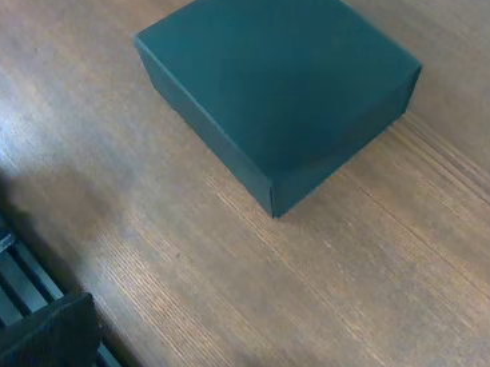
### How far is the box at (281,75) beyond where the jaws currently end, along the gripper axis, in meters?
0.313

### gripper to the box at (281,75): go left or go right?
left

